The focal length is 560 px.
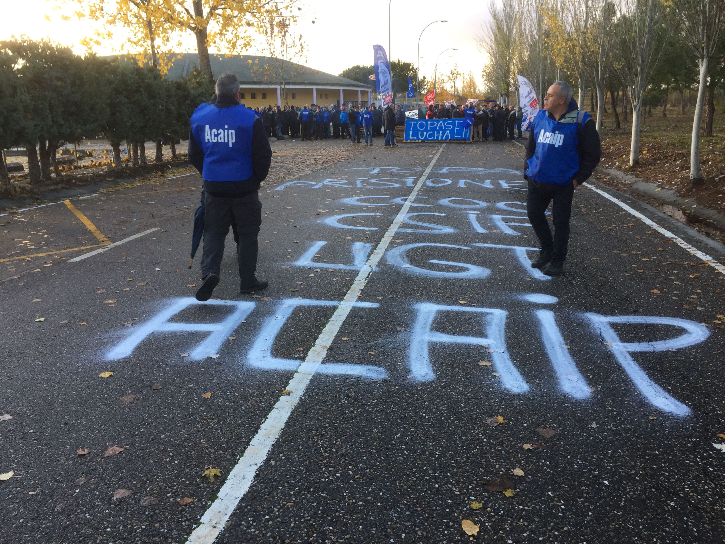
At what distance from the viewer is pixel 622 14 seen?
15805 mm

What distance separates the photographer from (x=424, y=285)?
542 centimetres

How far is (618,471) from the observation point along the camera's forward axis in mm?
2658

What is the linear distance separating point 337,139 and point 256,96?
33489mm

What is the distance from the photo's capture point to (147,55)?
21.3 m

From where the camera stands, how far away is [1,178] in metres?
11.9

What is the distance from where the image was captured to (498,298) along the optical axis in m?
5.05

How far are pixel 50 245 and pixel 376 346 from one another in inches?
221

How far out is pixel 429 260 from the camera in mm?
6324

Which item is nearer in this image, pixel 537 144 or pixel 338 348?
pixel 338 348

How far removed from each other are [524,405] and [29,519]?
2.51 m

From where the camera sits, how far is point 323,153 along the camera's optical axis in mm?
22781

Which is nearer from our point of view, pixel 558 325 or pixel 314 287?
pixel 558 325

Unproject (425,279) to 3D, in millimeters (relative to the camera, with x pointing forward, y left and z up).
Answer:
(5637, -627, -70)

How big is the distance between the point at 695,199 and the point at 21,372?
33.4ft

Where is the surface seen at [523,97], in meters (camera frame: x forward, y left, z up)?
(17.95, -5.15, 5.57)

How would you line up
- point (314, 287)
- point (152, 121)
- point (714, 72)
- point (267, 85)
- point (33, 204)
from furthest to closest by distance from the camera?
point (267, 85), point (714, 72), point (152, 121), point (33, 204), point (314, 287)

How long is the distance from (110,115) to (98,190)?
259 centimetres

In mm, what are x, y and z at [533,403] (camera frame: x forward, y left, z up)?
(3262, -995, -761)

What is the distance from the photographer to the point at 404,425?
3.04 meters

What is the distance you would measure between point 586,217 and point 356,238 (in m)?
3.83

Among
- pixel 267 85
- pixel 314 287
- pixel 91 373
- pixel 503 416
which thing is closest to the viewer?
pixel 503 416

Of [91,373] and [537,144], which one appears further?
[537,144]
